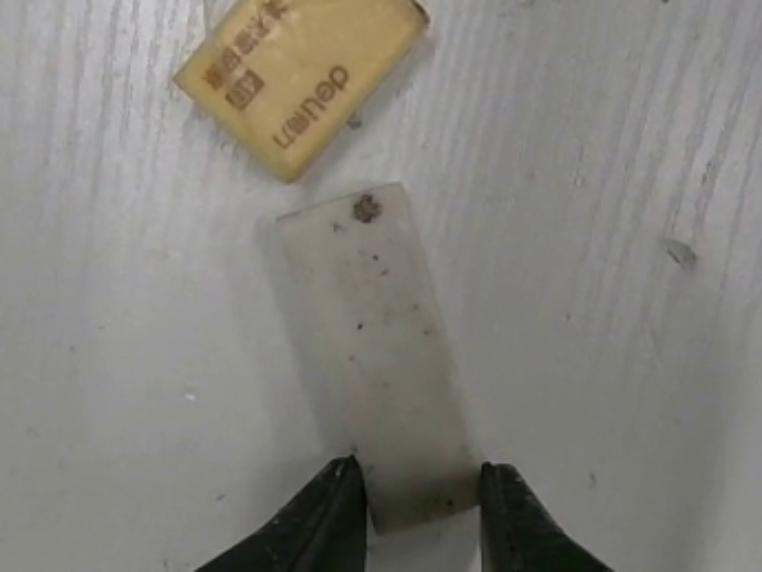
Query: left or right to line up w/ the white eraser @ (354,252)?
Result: left
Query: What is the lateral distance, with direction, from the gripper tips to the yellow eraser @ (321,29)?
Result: 1.3 cm to the left
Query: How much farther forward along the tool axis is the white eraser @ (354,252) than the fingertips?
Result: 2.6 cm
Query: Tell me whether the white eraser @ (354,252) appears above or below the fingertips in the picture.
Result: above
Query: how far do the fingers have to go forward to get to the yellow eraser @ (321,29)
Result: 3.5 cm
